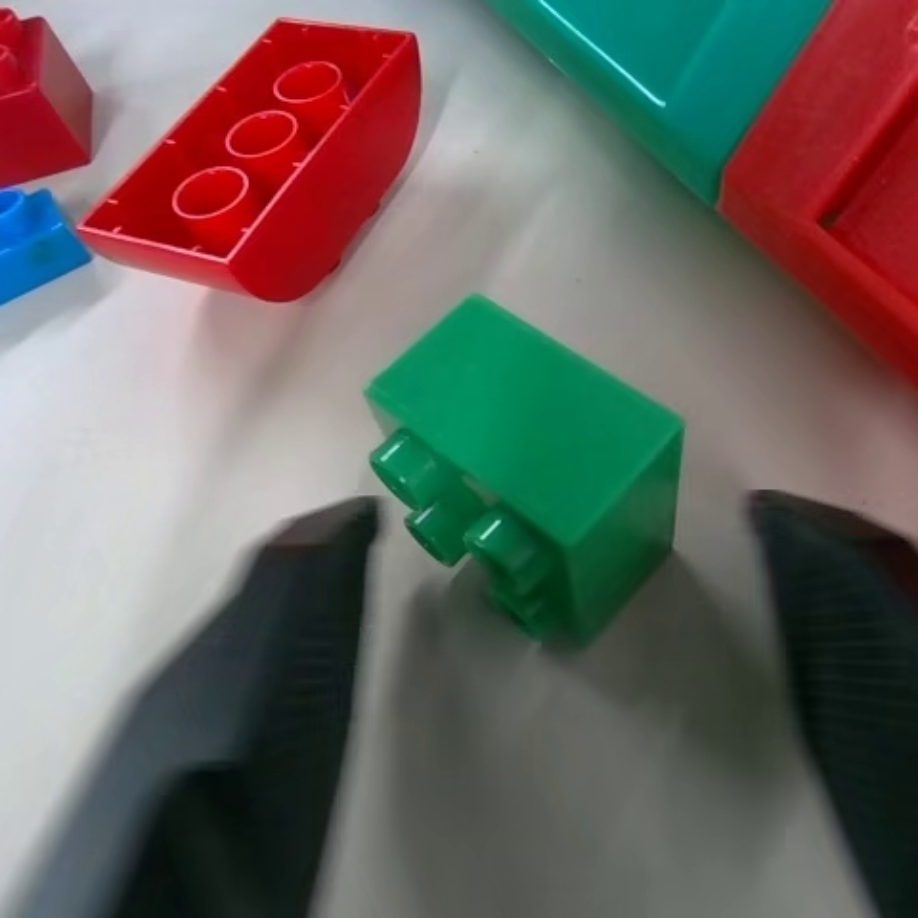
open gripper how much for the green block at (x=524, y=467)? approximately 1.7 inches
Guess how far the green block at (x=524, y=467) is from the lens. approximately 3.4 inches
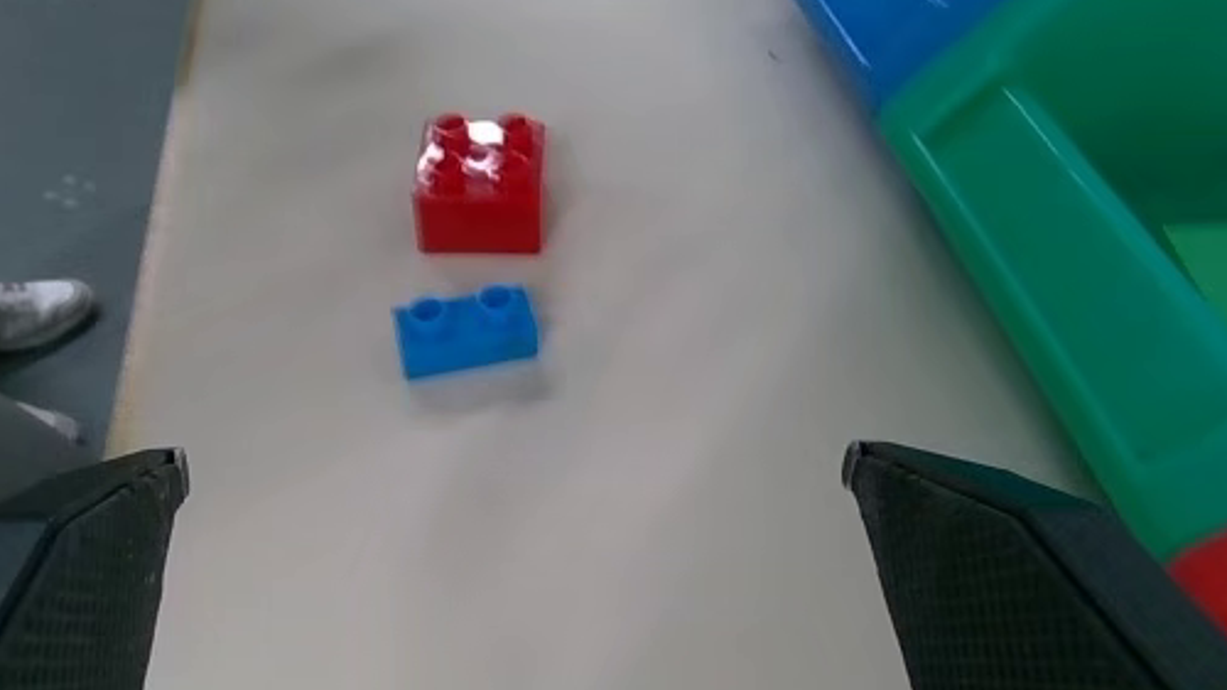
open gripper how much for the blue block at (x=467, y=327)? approximately 0.7 inches
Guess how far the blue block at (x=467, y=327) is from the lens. approximately 8.7 inches
